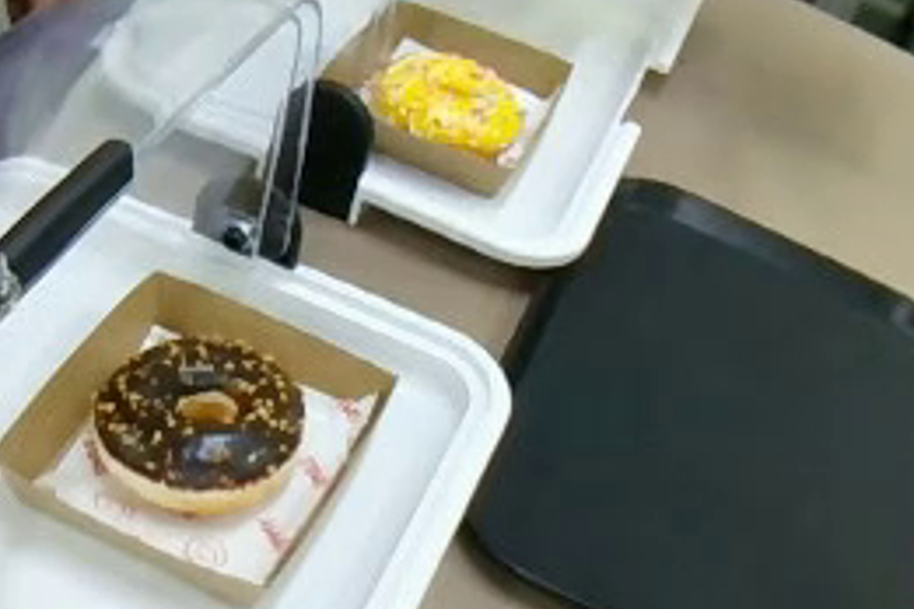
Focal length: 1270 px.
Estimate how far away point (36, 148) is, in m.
0.430
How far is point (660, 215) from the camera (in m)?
0.758
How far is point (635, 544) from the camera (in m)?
0.583
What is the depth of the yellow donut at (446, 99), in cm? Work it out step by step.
Actual span ≈ 9.1 cm
Edge pixels: (379, 76), (522, 124)
Span in pixels = √((522 − 379)² + (124 − 76)²) = 151 px
Depth = focal length × actual span / span in pixels = 1270 × 9.1 / 151 = 76.5 cm
